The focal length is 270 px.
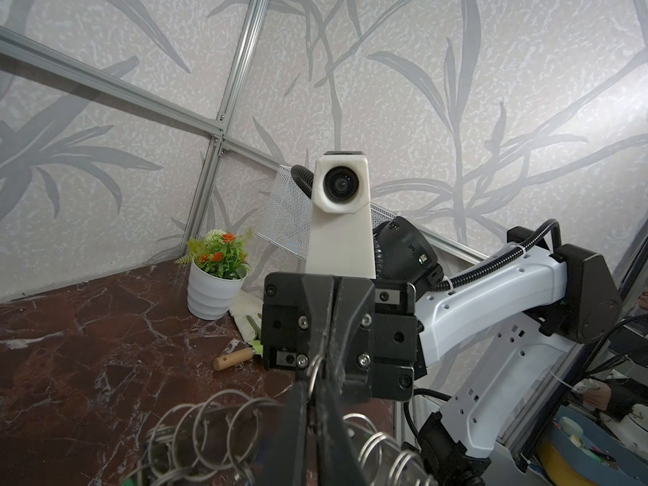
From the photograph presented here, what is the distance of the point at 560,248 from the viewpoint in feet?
1.032

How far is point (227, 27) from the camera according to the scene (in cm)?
68.6

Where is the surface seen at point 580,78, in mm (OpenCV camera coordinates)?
(533, -321, 593)

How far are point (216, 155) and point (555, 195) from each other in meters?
0.864

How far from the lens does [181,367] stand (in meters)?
0.484

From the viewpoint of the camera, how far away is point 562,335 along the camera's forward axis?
0.344 m

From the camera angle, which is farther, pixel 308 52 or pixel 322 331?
pixel 308 52

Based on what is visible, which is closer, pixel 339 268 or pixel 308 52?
pixel 339 268

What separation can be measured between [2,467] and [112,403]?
11.1 cm

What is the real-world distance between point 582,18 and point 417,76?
0.318 meters

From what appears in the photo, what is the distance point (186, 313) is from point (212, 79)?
0.564 meters

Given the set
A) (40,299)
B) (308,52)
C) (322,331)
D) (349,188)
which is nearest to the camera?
(322,331)

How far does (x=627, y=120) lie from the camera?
22.97 inches

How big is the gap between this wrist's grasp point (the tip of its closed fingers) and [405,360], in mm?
103

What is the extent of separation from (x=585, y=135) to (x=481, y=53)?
27.3 cm

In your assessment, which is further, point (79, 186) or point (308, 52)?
point (308, 52)

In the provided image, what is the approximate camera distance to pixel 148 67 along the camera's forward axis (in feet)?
1.795

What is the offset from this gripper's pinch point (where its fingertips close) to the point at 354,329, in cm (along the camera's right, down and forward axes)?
(2.0, -1.2, 3.9)

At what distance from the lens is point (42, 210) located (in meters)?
0.477

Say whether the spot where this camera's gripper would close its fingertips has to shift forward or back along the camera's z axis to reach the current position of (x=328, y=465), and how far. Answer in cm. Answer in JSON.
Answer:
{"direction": "back", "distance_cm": 3.3}

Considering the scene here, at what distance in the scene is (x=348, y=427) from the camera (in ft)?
0.325

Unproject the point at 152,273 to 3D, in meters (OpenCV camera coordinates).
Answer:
(-0.447, 0.075, 0.690)

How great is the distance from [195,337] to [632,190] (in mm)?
953

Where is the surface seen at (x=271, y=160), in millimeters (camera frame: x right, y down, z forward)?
(-148, -217, 761)

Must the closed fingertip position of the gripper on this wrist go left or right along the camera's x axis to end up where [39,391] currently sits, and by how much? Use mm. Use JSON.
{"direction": "left", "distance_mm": 382}

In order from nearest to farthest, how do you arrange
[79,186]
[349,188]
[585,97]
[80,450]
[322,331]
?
[322,331], [349,188], [80,450], [79,186], [585,97]

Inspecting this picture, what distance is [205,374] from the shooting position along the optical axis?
1.626ft
